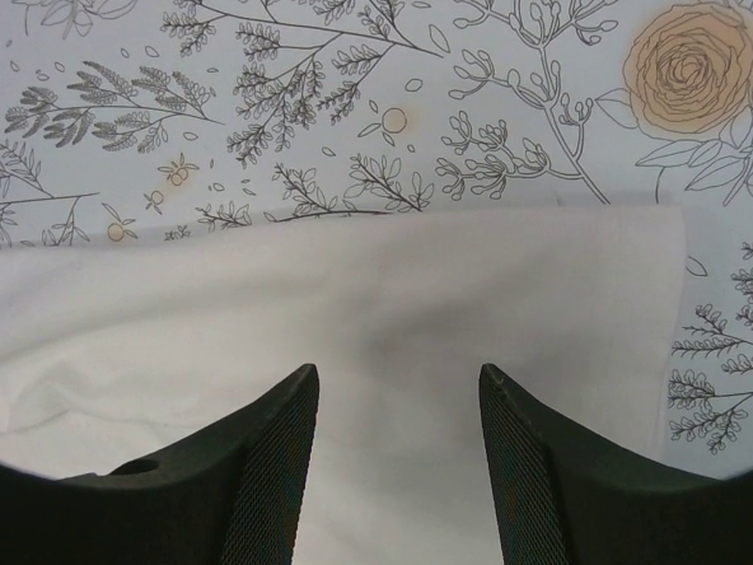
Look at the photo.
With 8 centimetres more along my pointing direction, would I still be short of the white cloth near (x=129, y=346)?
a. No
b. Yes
a
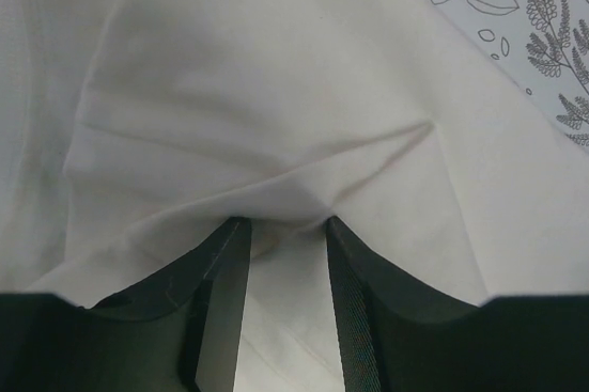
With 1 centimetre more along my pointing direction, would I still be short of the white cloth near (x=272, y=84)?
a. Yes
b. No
a
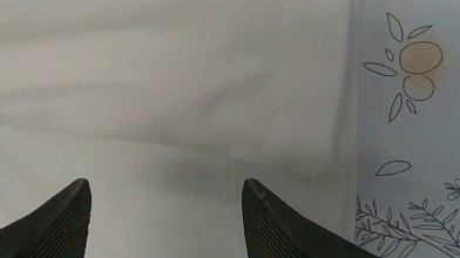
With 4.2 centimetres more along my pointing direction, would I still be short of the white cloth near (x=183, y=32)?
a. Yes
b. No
a
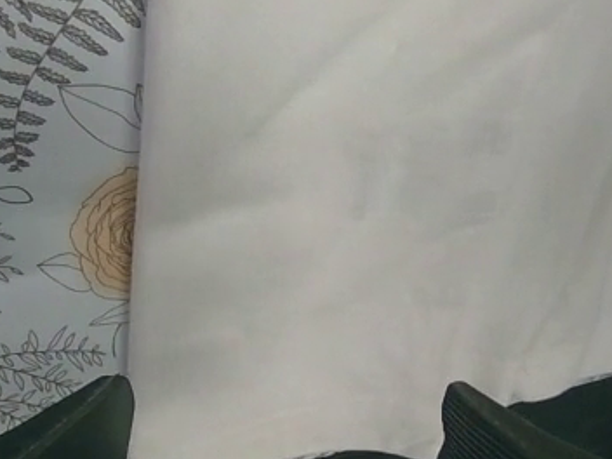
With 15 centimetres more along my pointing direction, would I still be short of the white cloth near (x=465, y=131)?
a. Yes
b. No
b
